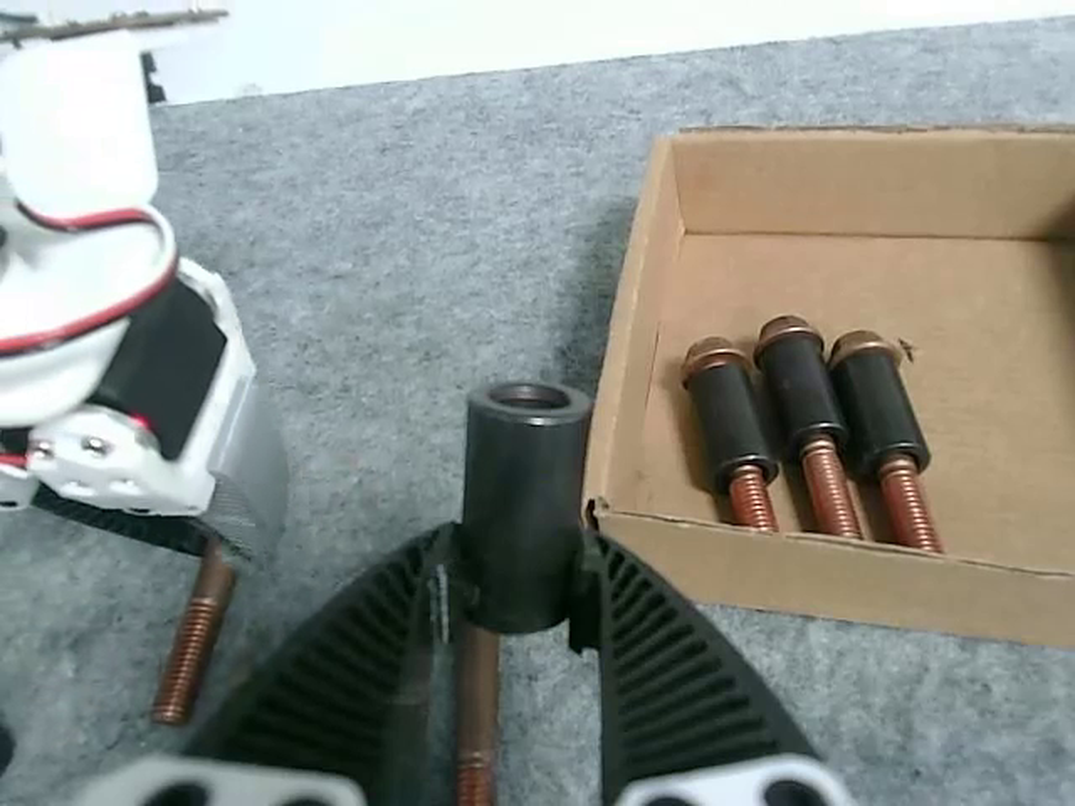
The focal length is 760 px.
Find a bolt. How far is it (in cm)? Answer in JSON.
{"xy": [790, 353], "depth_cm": 21.7}
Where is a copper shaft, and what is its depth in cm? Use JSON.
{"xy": [199, 628], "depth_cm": 19.0}
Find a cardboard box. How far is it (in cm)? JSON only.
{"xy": [928, 239], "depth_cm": 26.5}
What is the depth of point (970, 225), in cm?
25.9
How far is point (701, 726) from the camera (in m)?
0.085
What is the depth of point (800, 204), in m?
0.264
